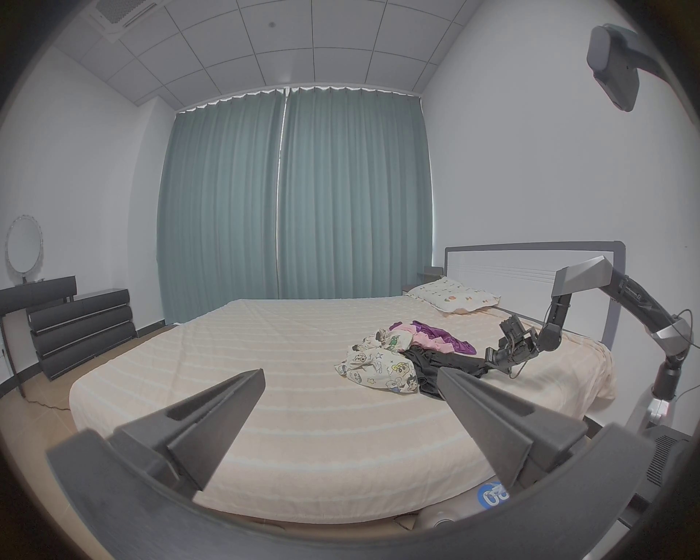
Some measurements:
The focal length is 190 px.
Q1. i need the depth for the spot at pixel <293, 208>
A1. The camera is 184.7 cm from the spot at pixel <293, 208>.

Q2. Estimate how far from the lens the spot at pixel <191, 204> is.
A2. It's 171.1 cm away.

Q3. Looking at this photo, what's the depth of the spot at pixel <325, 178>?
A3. That's 183.8 cm.

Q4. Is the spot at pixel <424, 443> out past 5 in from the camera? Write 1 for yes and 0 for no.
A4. 1

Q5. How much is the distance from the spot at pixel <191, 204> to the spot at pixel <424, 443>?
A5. My estimate is 272.0 cm.

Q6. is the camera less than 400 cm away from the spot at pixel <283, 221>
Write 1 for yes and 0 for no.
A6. 1

